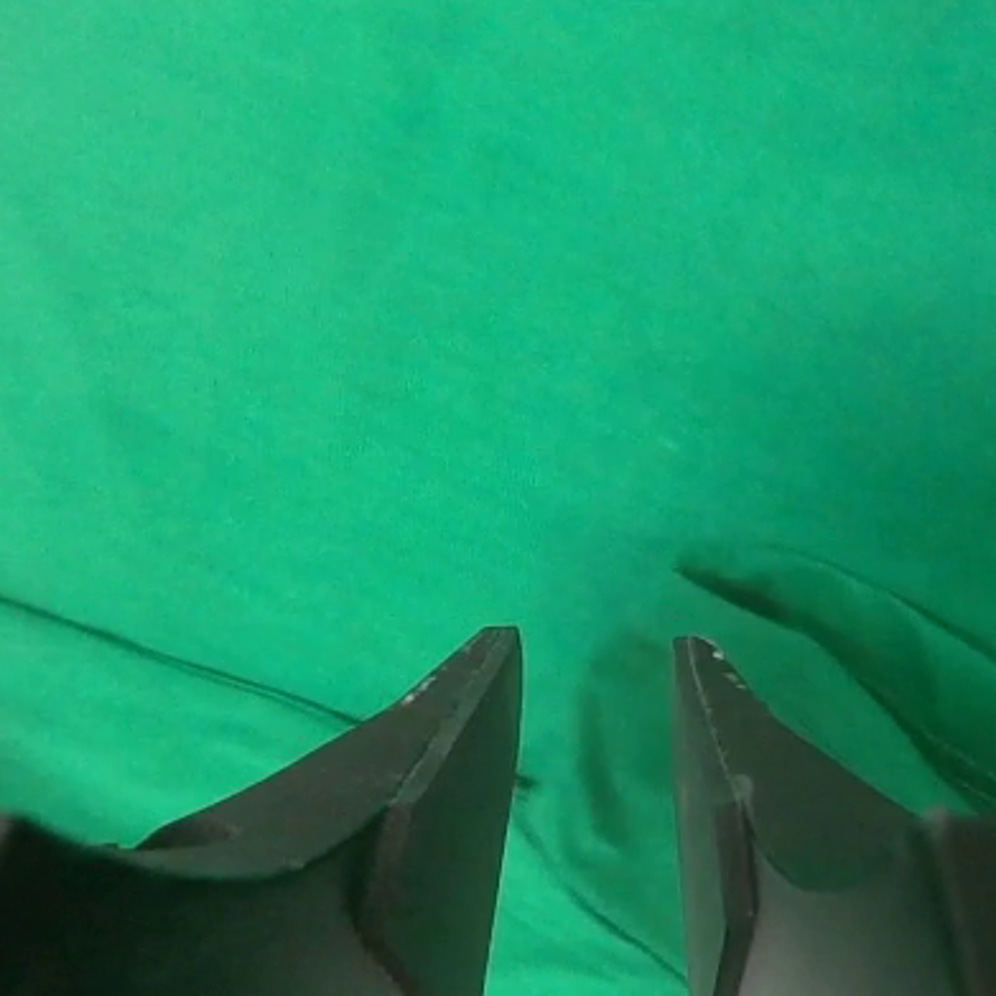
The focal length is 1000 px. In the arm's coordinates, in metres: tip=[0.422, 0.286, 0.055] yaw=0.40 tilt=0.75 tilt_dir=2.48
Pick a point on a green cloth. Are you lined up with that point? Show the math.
Green cloth: at (928, 314)
Going straight down, the gripper lands at: (688, 595)
Gap right in the picture ≈ 0.040 m
Gap up in the picture ≈ 0.051 m
Picture right, in the arm's axes = (cos(yaw), sin(yaw)) = (cos(0.40), sin(0.40)) = (0.921, 0.389)
Picture up, in the arm's axes = (-sin(yaw), cos(yaw)) = (-0.389, 0.921)
Move = gap right * picture right + gap up * picture up = 0.040 * (0.921, 0.389) + 0.051 * (-0.389, 0.921) = (0.017, 0.063) m
New position = tip + move = (0.422, 0.286) + (0.017, 0.063) = (0.439, 0.349) m
Distance to move = sqrt(0.017^2 + 0.063^2) = 0.065 m
Lined up (within 0.02 m)? 0.065 >= 0.02, so no
